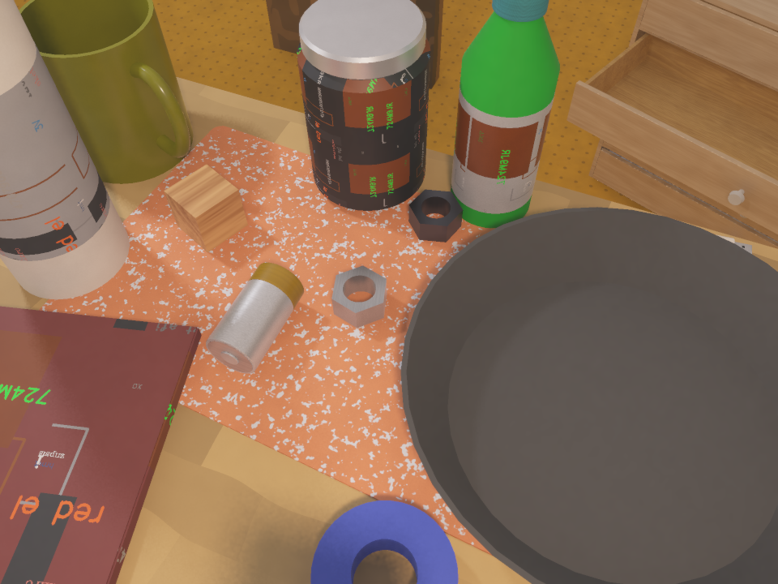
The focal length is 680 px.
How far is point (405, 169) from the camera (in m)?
0.46
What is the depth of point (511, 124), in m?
0.40
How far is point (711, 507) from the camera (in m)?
0.35
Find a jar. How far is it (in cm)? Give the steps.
Pixel: (365, 99)
Endpoints: (304, 105), (427, 105)
Span in pixels = 427 - 304 = 123 px
True span ≈ 7.8 cm
Distance from the camera = focal length · true span / span in pixels = 680 · 7.8 / 123 = 43.1 cm
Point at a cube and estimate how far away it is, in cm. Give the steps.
Pixel: (207, 208)
Endpoints: (186, 177), (229, 238)
Span in pixels = √((229 - 186)² + (238 - 177)²) = 75 px
True span ≈ 4.9 cm
Distance from the camera = focal length · true span / span in pixels = 680 · 4.9 / 75 = 44.4 cm
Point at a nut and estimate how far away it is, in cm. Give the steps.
Pixel: (438, 206)
Endpoints: (409, 213), (461, 218)
Span in pixels = √((461 - 409)² + (218 - 213)²) = 52 px
True span ≈ 3.6 cm
Distance from the camera = focal length · true span / span in pixels = 680 · 3.6 / 52 = 47.1 cm
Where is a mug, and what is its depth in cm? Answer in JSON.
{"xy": [114, 83], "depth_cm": 44.1}
